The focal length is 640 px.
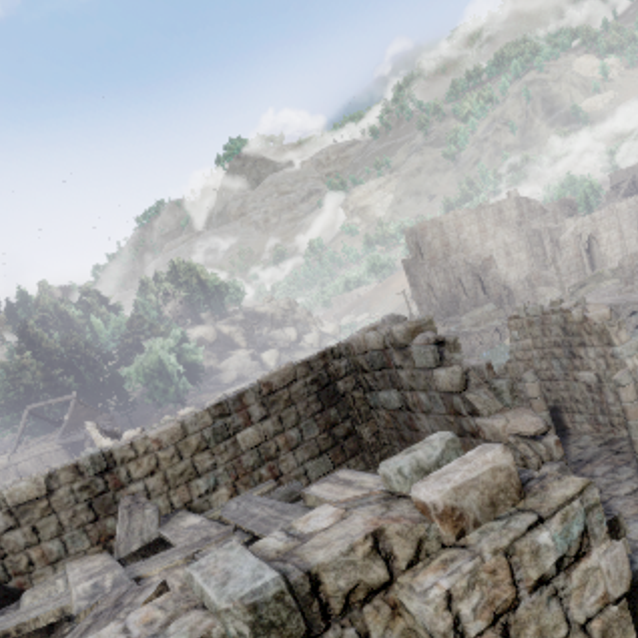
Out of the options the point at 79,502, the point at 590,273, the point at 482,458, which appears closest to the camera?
the point at 482,458

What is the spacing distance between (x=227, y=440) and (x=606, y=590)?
32.9 ft

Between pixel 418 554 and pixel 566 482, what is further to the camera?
pixel 566 482

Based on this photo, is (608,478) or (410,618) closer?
(410,618)

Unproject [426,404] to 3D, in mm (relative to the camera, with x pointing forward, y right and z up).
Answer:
(11678, 1997, -1641)

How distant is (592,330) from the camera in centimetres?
2049

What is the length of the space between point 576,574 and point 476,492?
2.44ft

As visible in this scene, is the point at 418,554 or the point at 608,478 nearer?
the point at 418,554

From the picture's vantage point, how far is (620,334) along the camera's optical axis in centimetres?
1996

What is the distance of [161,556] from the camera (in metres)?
7.82

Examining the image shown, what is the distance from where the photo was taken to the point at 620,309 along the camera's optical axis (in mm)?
50125

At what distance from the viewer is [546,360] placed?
22.9m

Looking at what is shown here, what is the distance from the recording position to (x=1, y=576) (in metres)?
11.0

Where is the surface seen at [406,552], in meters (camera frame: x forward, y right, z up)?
(3.30, 0.47, -1.27)

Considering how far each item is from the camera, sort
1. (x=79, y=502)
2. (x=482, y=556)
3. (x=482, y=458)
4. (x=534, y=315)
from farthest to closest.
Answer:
(x=534, y=315) > (x=79, y=502) > (x=482, y=458) > (x=482, y=556)

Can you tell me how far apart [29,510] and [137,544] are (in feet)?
9.59

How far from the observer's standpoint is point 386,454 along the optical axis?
13.8 m

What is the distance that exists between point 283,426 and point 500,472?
1006 centimetres

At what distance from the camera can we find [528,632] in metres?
3.22

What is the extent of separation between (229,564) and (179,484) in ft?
31.0

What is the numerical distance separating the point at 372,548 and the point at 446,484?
55 cm

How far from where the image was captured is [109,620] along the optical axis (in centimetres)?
538

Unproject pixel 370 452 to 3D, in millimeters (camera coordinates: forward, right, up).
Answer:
(13844, 1140, -3015)
